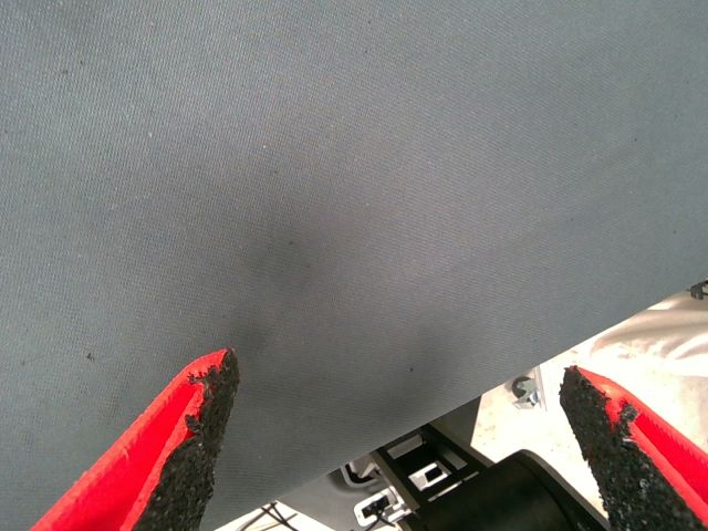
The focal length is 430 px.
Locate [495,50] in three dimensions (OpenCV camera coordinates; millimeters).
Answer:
(49, -80, 155)

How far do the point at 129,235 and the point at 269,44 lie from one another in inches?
2.79

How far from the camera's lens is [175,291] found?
0.135 meters

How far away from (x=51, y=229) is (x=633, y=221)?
0.739 feet

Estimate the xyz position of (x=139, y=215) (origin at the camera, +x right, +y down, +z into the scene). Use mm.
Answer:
(-66, -16, 127)

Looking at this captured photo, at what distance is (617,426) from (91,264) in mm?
138

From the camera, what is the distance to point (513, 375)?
190mm

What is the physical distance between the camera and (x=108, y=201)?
0.123 metres

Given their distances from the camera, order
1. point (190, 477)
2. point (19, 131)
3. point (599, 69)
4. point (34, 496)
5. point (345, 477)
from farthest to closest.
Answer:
1. point (345, 477)
2. point (599, 69)
3. point (34, 496)
4. point (19, 131)
5. point (190, 477)

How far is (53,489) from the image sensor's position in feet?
0.441

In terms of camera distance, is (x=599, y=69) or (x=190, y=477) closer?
(x=190, y=477)

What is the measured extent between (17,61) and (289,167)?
7.5 centimetres

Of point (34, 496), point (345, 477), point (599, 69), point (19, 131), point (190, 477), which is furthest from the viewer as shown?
point (345, 477)

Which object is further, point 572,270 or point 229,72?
point 572,270

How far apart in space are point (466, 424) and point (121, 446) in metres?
0.935

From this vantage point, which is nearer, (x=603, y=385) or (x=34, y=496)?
(x=603, y=385)

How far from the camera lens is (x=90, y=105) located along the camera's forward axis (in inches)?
4.61

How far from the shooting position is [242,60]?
128 mm

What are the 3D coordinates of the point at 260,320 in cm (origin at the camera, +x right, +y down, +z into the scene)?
(-3.4, 1.7, 14.6)

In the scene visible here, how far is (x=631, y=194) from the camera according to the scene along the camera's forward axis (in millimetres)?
192

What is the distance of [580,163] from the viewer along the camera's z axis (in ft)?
0.586

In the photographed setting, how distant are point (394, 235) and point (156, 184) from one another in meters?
0.080

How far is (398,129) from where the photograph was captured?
0.149 metres
